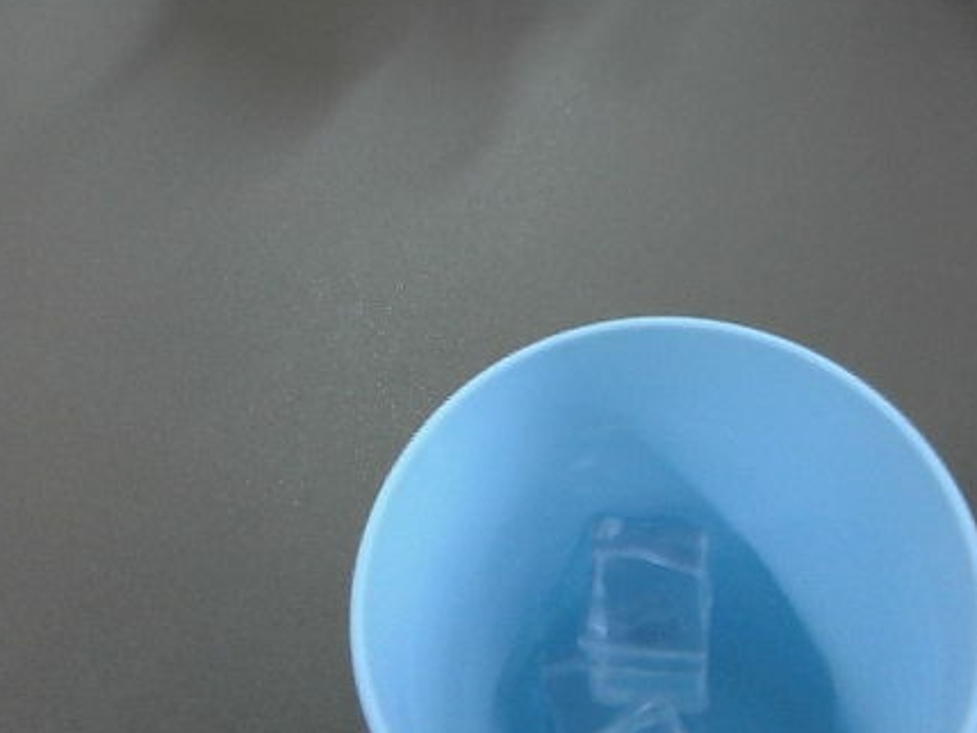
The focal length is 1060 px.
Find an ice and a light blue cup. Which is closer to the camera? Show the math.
Ice: at (647, 622), depth ≈ 17.8 cm
Light blue cup: at (850, 570), depth ≈ 15.5 cm
Comparison: 15.5 < 17.8
Closer to the camera: light blue cup
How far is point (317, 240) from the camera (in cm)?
29.6
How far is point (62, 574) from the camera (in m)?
0.234
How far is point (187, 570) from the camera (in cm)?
23.1
